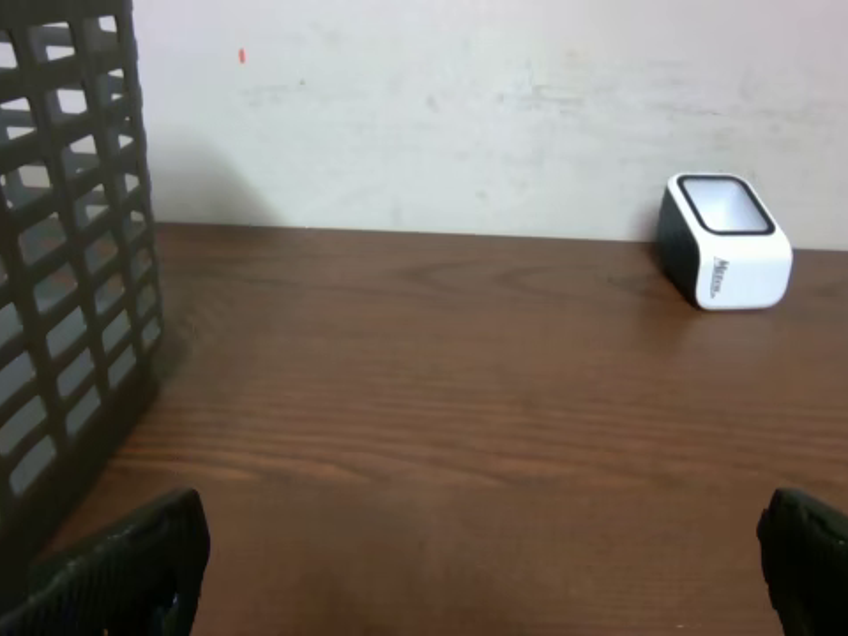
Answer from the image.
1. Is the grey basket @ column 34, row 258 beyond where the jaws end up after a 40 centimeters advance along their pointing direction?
No
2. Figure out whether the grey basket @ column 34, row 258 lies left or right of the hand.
Left
